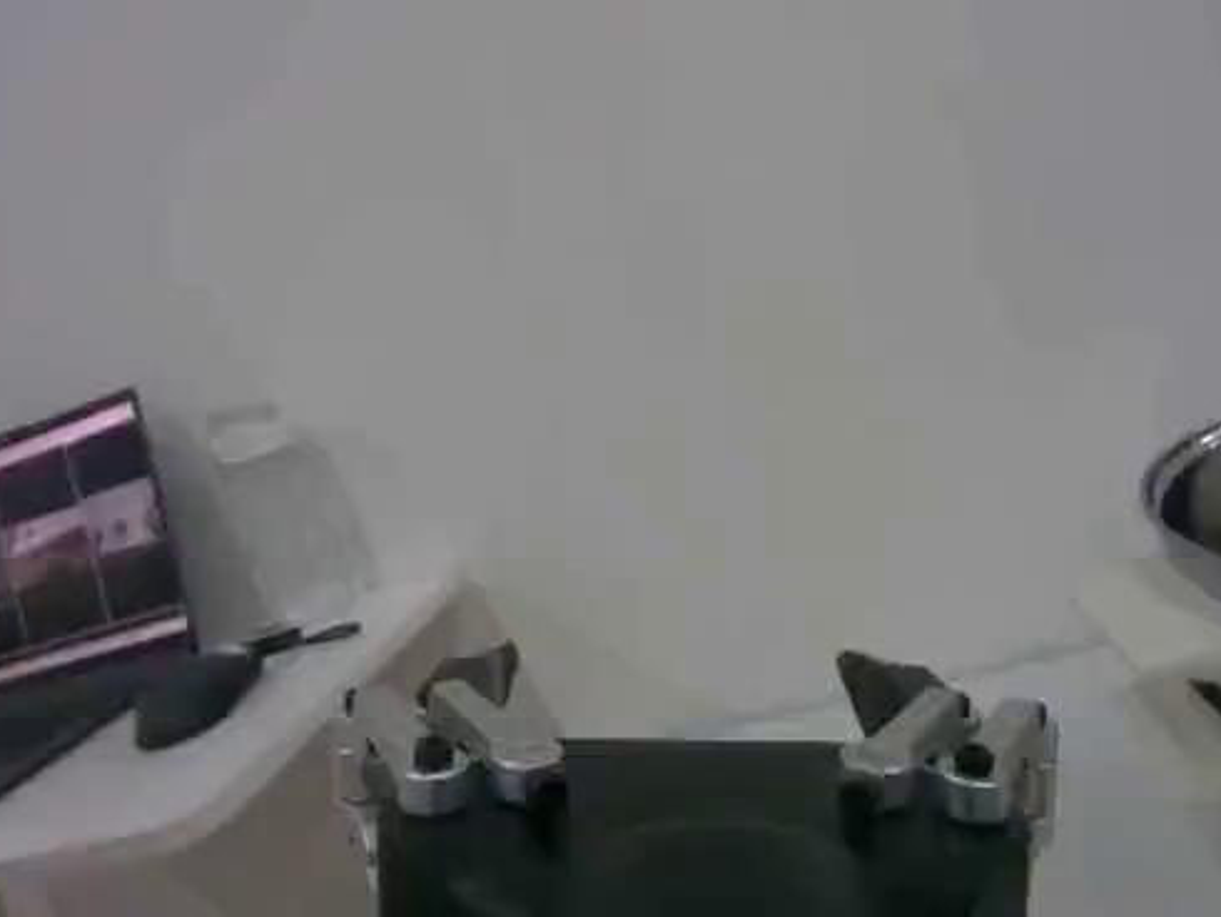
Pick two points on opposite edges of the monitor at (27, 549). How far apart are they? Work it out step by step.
Actual size ~ 24.1 cm
Edges: (0, 436), (56, 671)
Size in pixels = sqrt((56 - 0)**2 + (671 - 436)**2) = 242 px
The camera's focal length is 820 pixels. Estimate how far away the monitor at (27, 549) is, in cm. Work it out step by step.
Depth = focal length * actual size / size in pixels = 820 * 24.1 / 242 = 81.7 cm
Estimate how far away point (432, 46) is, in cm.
66.9
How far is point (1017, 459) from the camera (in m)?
0.648
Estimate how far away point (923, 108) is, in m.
0.606
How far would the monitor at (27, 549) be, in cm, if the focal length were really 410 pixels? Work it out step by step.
Depth = focal length * actual size / size in pixels = 410 * 24.1 / 242 = 40.8 cm
